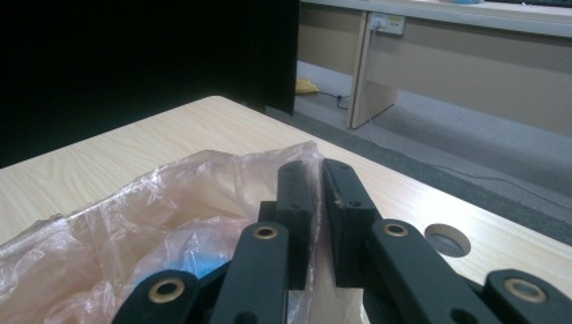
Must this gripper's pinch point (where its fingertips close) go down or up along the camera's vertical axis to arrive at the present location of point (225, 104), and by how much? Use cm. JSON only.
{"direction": "up", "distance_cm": 13.4}

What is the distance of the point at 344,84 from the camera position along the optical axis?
2252mm

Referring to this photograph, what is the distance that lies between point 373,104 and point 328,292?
193.0 cm

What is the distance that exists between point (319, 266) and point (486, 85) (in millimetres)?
1526

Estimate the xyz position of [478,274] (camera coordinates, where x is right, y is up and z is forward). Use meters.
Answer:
(0.200, -0.115, 0.301)

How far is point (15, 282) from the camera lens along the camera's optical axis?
0.148 meters

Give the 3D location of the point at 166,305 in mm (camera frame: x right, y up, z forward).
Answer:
(-21, -26, 52)

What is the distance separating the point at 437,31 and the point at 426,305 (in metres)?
1.557

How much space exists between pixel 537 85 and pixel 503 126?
86.4 centimetres

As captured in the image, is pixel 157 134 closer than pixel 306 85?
Yes

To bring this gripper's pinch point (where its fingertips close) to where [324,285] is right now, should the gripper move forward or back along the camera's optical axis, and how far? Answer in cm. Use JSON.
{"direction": "back", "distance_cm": 2.5}

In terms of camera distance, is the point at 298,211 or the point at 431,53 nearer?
the point at 298,211

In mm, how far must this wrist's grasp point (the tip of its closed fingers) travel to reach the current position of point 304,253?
37

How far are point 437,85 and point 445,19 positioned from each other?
29.8 centimetres

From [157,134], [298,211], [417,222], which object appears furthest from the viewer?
[157,134]

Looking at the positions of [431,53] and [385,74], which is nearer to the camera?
[431,53]

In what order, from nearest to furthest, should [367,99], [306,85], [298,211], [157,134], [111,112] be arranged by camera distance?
[298,211] < [157,134] < [111,112] < [367,99] < [306,85]

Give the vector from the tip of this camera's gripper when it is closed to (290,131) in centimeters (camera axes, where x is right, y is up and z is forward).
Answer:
(0.1, 6.6, 42.4)

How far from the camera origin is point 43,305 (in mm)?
162

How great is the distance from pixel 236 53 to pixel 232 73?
8.8cm

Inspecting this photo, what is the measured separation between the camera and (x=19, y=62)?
76.2 centimetres

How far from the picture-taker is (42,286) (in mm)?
161

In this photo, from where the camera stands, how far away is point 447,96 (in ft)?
4.630

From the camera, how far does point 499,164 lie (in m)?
1.570

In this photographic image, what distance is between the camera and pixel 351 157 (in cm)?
47.4

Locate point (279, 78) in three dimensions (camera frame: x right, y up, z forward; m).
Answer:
(-0.025, 0.426, 1.478)

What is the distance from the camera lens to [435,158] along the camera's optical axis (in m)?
1.599
